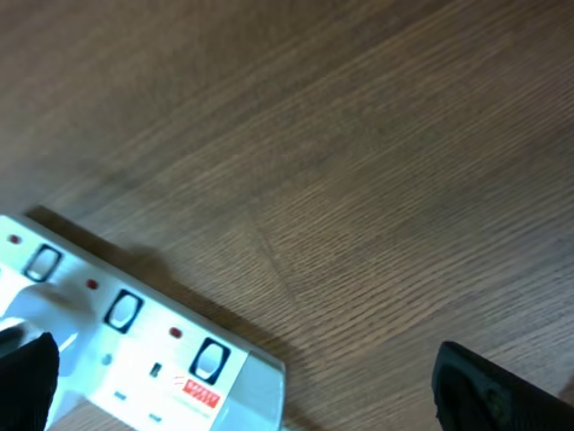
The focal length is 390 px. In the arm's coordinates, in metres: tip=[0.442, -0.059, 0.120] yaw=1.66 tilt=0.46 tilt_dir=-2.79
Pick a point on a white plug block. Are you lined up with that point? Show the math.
White plug block: at (173, 374)
Where the gripper would land: (275, 280)
Offset right in the picture ~ -0.052 m
Offset up in the picture ~ -0.048 m
Picture right, in the arm's axes = (cos(yaw), sin(yaw)) = (cos(1.66), sin(1.66)) = (-0.089, 0.996)
Picture up, in the arm's axes = (-sin(yaw), cos(yaw)) = (-0.996, -0.089)
Move = offset right * picture right + offset up * picture up = -0.052 * (-0.089, 0.996) + (-0.048) * (-0.996, -0.089) = (0.052, -0.048) m
New position = tip + move = (0.442, -0.059) + (0.052, -0.048) = (0.494, -0.107) m
Distance to move = sqrt(0.052**2 + (-0.048)**2) = 0.071 m
Lined up (within 0.02 m)? 0.071 >= 0.02, so no
